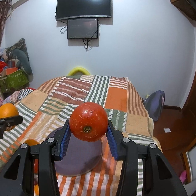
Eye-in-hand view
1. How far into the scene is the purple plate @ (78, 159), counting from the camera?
Approximately 0.223 meters
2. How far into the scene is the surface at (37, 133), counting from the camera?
Approximately 0.273 meters
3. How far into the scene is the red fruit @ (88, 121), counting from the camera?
Approximately 0.091 meters
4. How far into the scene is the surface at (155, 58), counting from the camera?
Approximately 1.072 meters
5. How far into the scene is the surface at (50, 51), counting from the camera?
Approximately 1.114 meters
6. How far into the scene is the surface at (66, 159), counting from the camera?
Approximately 0.218 meters
